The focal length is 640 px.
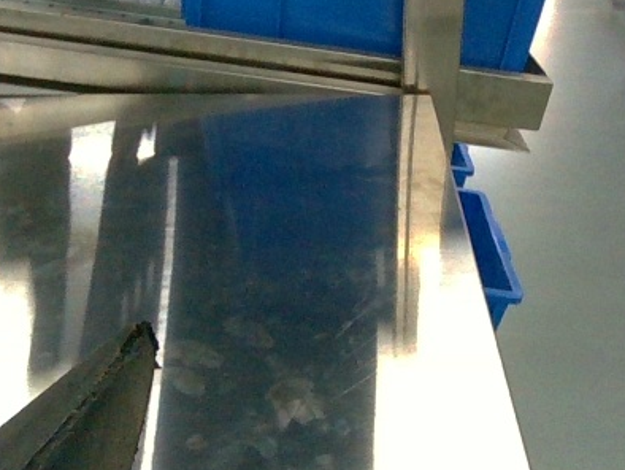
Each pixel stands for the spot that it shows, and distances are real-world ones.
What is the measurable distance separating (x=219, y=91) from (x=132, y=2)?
28.1cm

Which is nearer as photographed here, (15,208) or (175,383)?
(175,383)

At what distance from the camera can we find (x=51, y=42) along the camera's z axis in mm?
762

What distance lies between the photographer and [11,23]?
77.3 cm

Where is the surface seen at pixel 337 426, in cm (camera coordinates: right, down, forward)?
(1.4, 10.3, 34.6)

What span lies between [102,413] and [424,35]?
679mm

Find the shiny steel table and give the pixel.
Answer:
(275,280)

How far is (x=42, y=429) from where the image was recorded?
3.19 inches

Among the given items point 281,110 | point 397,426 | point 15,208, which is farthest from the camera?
point 281,110

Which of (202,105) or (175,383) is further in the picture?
(202,105)

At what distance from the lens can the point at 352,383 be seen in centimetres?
37.1

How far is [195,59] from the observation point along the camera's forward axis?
2.542 ft

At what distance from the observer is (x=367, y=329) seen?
410 mm

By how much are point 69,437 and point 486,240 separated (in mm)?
1173

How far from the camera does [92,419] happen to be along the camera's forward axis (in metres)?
0.088

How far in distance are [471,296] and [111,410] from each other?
14.53 inches

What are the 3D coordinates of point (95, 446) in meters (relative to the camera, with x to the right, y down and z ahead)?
(-0.029, 0.028, 0.089)

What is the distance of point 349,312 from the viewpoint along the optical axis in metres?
0.424
